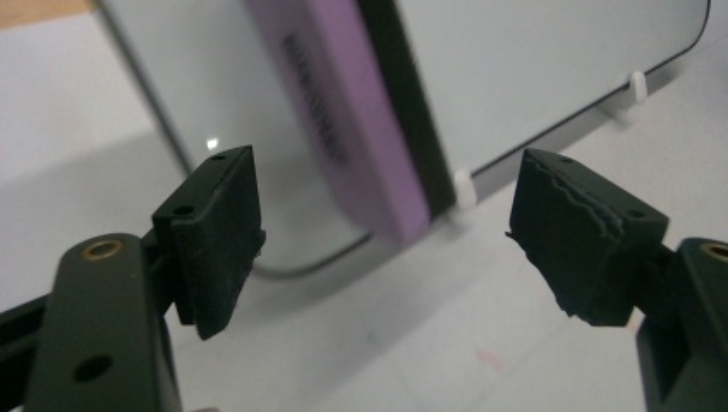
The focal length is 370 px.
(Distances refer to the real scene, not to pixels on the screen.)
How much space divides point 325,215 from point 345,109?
5.8 centimetres

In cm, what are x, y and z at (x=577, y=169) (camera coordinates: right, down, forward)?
(5.5, -0.9, 9.4)

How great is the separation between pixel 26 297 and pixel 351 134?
0.175 metres

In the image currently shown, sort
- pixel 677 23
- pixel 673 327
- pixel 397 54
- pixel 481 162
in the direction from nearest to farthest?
pixel 673 327
pixel 397 54
pixel 481 162
pixel 677 23

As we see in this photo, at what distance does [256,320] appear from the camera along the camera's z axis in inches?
6.89

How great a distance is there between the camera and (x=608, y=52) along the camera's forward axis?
238mm

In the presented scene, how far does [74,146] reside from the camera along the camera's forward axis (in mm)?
224

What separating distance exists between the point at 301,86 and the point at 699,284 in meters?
0.120

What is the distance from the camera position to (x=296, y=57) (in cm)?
12.5

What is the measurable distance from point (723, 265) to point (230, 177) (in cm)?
10.0

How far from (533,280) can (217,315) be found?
17.1 centimetres

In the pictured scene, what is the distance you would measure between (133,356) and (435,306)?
0.154 meters

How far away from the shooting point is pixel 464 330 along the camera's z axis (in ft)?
0.591

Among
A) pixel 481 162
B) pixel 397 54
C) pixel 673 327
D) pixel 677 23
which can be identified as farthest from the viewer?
pixel 677 23

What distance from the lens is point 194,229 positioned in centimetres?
7.3

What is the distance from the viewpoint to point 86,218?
19.8cm

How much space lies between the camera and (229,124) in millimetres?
137

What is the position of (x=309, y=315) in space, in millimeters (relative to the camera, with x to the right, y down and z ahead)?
(-25, 53, 178)

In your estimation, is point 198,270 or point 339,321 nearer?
point 198,270

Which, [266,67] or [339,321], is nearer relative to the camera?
[266,67]

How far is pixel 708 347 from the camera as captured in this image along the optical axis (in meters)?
0.055

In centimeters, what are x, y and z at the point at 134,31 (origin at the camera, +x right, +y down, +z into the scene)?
(-7.3, -5.6, 11.9)

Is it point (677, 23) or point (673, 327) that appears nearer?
point (673, 327)
